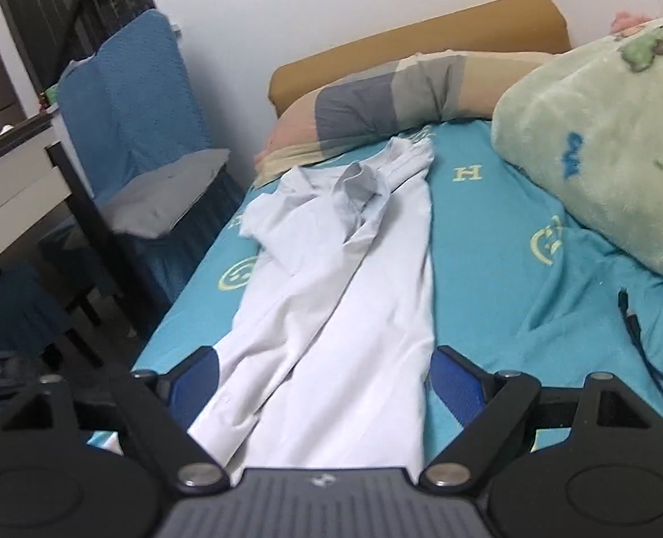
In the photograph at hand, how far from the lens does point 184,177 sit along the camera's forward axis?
1.06m

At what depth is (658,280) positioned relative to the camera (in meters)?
0.31

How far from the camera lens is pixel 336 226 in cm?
51.6

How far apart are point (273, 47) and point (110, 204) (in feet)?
2.21

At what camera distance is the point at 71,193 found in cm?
79.7

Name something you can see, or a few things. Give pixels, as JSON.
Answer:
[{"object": "black cable", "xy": [633, 329]}]

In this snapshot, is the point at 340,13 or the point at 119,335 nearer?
the point at 340,13

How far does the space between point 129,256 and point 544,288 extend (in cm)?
91.6

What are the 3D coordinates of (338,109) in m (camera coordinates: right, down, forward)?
(0.015, -0.317, 0.802)

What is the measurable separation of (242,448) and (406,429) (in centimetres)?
14.0

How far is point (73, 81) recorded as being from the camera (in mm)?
1272

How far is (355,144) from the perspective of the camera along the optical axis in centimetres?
80.6

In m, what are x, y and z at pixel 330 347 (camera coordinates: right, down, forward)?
(-0.001, 0.070, 0.375)

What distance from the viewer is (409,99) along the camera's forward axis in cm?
75.9

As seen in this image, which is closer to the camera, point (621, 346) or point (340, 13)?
point (621, 346)

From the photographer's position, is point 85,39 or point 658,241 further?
point 85,39

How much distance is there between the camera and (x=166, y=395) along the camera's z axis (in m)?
0.09

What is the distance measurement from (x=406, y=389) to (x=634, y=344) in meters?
0.20
